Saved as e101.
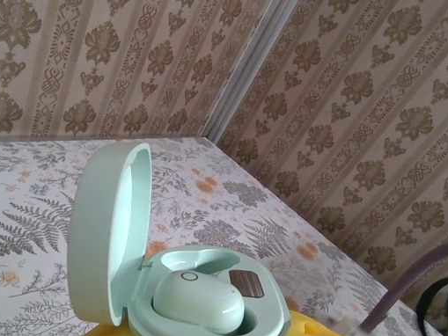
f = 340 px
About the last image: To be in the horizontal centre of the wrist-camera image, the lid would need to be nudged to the right.
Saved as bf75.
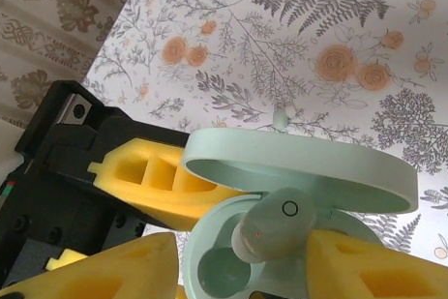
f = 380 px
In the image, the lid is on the right.
